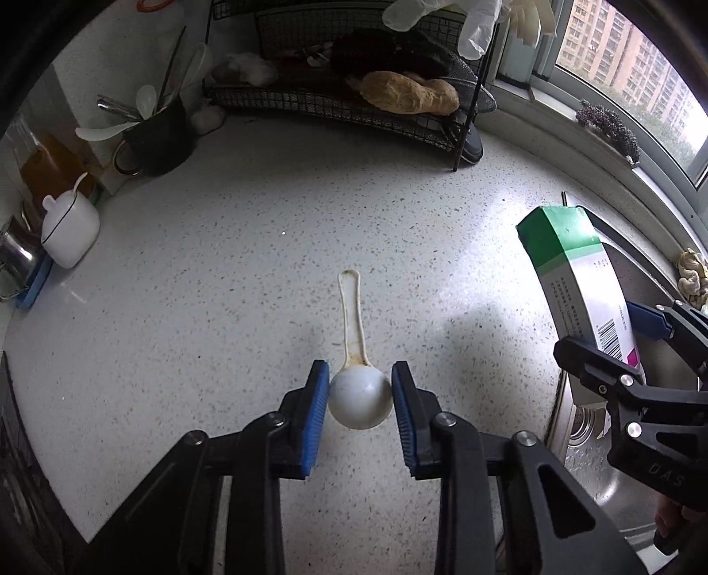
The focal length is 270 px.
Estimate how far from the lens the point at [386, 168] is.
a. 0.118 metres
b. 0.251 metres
b

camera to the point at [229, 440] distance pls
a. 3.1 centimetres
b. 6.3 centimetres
b

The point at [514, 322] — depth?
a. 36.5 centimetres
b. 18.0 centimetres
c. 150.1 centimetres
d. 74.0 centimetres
b

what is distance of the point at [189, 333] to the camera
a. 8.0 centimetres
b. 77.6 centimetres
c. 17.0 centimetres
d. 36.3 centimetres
c

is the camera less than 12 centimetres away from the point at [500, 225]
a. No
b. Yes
a

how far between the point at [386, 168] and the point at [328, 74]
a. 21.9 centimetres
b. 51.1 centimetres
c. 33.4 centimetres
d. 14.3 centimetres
d

